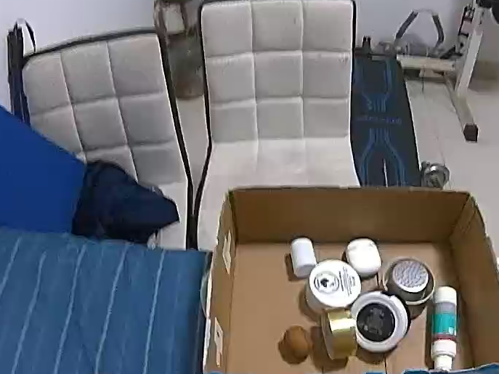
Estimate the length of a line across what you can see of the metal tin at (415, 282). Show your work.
Physical size ~ 6.1 cm
Edge pixels: (388, 268), (431, 291)
Apparent size = sqrt((431 - 388)**2 + (291 - 268)**2) = 49 px
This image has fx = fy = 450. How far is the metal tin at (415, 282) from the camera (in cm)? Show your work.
Depth = focal length * physical size / apparent size = 450 * 6.1 / 49 = 56.0 cm
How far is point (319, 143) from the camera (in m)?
1.226
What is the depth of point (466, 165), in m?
1.814
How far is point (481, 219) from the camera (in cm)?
53.6
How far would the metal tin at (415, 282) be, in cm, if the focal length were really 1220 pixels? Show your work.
Depth = focal length * physical size / apparent size = 1220 * 6.1 / 49 = 151.9 cm
